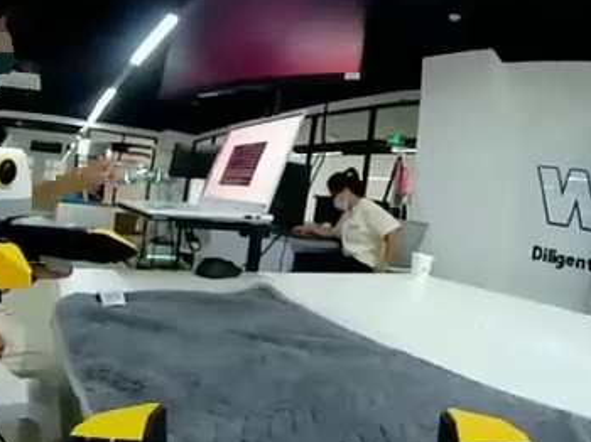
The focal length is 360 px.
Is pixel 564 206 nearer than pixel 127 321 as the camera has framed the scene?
No

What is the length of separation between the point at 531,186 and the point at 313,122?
332.0 centimetres

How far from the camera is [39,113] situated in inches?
186.49

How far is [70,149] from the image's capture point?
5144 mm

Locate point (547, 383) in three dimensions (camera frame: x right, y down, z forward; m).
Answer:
(0.287, 0.176, 0.296)

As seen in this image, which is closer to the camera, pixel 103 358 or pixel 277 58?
pixel 103 358

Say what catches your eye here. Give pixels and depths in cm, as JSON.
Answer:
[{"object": "cup", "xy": [421, 264], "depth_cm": 106.2}]

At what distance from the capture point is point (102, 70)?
13.304ft

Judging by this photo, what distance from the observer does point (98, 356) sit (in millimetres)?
244

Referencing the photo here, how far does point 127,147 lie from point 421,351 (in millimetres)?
6199

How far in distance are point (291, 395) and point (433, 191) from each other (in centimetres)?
290.5

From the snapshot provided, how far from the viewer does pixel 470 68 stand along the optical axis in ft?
8.72

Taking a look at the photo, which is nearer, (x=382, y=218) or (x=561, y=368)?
(x=561, y=368)

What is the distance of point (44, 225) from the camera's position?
23.9 cm

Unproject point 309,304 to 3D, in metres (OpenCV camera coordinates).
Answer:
(0.023, 0.135, 0.564)

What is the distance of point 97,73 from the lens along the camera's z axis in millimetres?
4122

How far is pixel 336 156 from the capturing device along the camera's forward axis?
469.4cm

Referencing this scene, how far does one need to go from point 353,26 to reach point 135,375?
699mm
